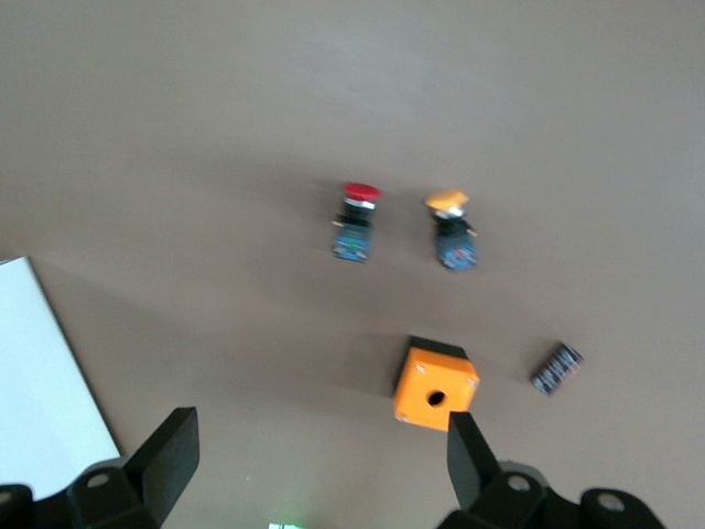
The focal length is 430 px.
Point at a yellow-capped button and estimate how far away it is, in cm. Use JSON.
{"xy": [448, 198], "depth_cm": 43.9}
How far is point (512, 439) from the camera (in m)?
0.565
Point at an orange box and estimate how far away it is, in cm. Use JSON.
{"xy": [438, 380], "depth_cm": 46.6}
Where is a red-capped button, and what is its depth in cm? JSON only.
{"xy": [358, 192], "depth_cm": 43.5}
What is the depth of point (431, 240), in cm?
47.6
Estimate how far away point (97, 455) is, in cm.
53.6
